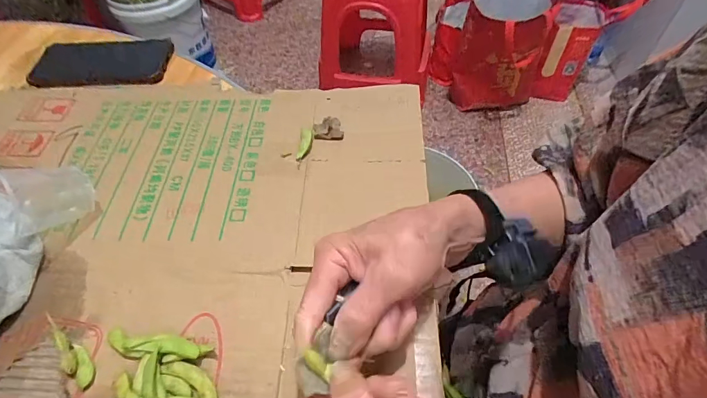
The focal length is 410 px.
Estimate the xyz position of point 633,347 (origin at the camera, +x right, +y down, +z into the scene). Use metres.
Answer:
(0.171, 0.090, 0.248)

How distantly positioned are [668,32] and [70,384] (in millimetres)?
1710

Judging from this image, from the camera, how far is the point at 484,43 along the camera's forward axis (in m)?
1.301

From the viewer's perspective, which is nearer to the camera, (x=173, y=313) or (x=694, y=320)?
(x=694, y=320)

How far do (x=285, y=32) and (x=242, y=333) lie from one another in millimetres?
1580

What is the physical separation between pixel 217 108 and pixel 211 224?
152mm

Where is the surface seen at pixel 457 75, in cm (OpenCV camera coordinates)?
(36.7, -43.8, 143.9)

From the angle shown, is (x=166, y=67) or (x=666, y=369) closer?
(x=666, y=369)

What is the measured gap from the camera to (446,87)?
1479 mm

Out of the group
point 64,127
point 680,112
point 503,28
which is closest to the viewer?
point 680,112

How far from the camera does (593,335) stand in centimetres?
26.7

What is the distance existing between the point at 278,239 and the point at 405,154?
0.146 metres

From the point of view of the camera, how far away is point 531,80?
134.3cm

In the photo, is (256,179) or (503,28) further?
(503,28)

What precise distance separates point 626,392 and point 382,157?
0.855 ft

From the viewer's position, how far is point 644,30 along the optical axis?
1.363 metres

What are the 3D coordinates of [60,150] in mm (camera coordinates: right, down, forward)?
(-309, -51, 429)

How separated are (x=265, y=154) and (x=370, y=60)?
1.431 meters

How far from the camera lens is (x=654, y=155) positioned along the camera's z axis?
0.914 ft

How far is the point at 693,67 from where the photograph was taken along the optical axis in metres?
0.250

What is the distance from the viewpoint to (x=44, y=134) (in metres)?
0.442

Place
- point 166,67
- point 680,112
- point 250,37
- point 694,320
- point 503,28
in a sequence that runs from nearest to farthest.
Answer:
point 694,320
point 680,112
point 166,67
point 503,28
point 250,37

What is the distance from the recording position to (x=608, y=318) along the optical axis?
0.262 metres
